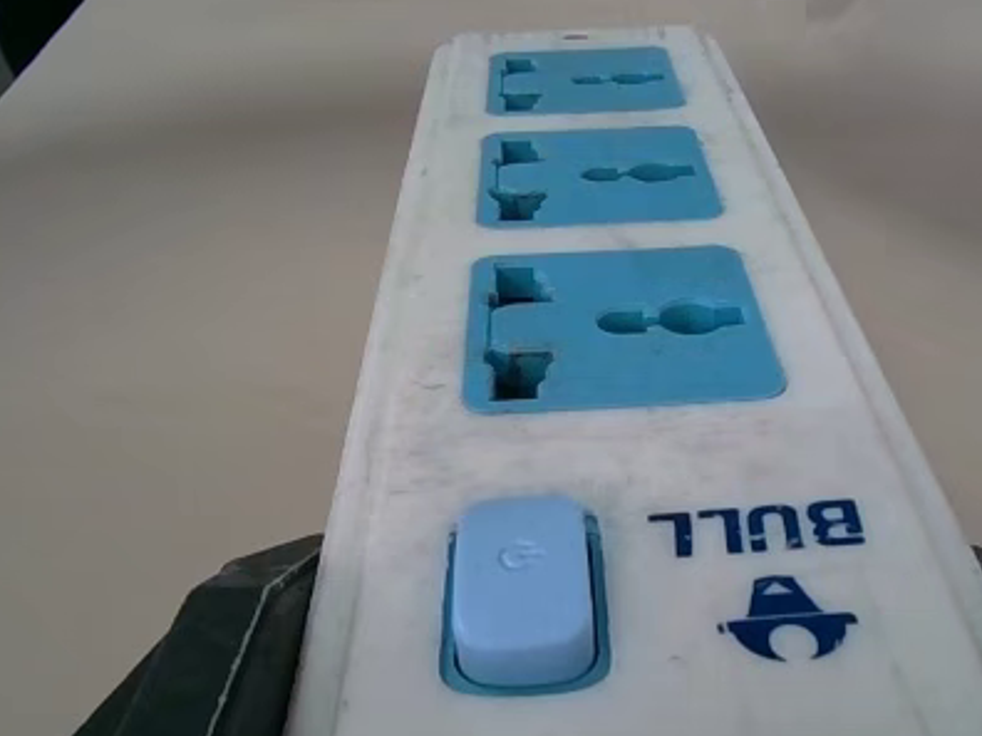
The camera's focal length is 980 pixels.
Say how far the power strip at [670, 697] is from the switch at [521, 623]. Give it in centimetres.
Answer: 1.2 centimetres
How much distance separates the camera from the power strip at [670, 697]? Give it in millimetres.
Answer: 69 millimetres
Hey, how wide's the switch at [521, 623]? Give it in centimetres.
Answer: 1.0 centimetres
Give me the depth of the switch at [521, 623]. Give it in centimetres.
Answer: 7.0 centimetres
